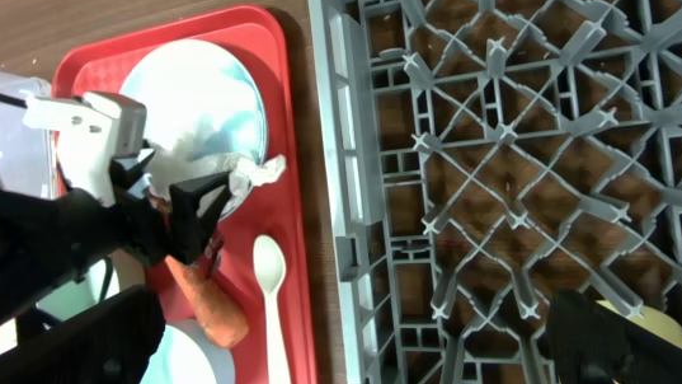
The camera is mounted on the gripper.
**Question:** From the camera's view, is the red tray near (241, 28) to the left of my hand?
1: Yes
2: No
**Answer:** 1: Yes

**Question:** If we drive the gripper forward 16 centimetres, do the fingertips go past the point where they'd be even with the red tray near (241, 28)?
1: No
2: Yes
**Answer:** 1: No

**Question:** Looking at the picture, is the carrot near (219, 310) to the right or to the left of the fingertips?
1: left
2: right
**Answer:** 1: left

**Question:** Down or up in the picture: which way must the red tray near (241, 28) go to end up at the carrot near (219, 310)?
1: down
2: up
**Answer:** 1: down

